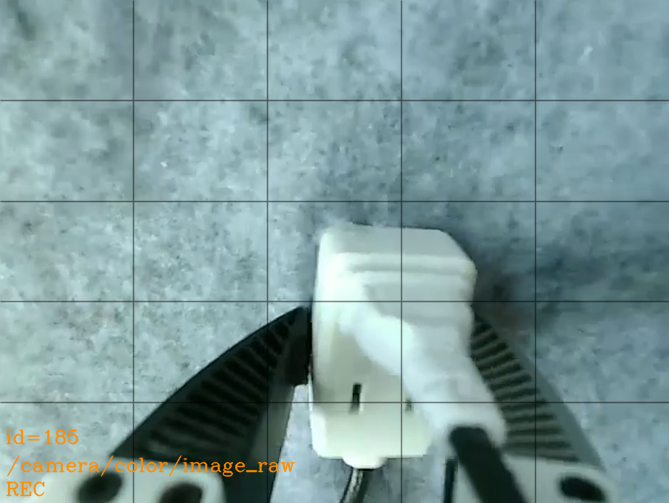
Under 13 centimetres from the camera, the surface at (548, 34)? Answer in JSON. {"answer": true}
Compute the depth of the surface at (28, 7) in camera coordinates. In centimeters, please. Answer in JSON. {"answer_cm": 8.5}
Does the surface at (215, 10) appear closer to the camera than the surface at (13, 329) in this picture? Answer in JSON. {"answer": true}
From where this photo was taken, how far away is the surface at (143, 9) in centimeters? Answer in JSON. {"answer_cm": 8.5}
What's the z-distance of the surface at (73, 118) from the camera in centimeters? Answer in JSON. {"answer_cm": 9.3}
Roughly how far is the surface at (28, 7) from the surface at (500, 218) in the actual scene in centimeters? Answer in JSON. {"answer_cm": 9.3}
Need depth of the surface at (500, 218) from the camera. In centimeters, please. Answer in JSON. {"answer_cm": 9.7}
